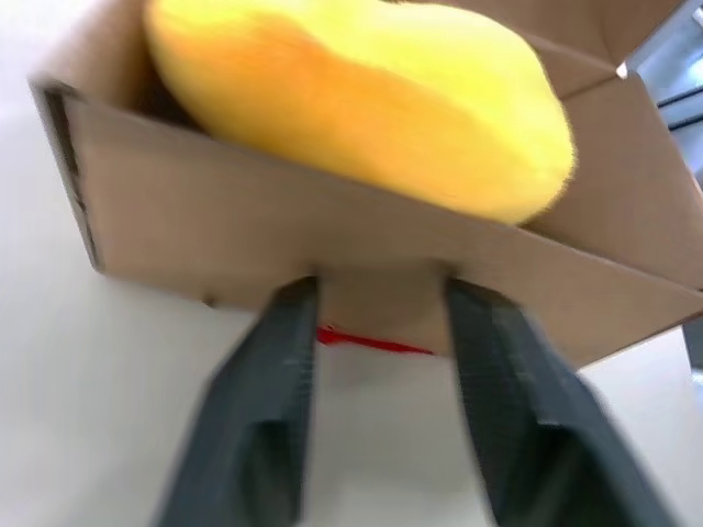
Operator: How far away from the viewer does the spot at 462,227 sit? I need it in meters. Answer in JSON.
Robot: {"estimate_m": 0.082}
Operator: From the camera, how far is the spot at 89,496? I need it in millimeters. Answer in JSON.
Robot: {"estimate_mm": 87}
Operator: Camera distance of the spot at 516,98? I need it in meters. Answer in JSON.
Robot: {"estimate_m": 0.086}
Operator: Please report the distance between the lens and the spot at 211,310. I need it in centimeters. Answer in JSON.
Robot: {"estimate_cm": 11.2}
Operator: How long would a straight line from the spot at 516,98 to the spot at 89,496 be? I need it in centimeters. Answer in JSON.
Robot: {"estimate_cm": 11.8}
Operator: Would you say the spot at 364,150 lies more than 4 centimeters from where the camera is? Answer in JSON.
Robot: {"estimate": true}
